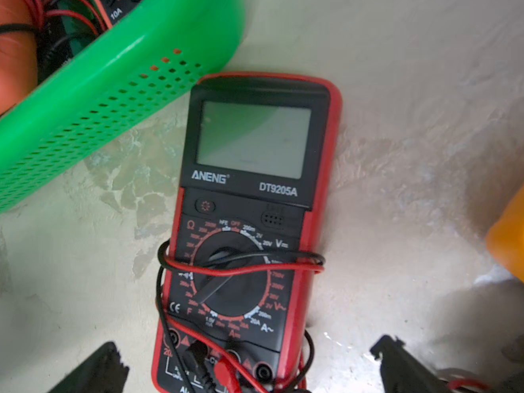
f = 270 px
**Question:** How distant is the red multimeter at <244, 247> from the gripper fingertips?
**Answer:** My estimate: 2.4 inches.

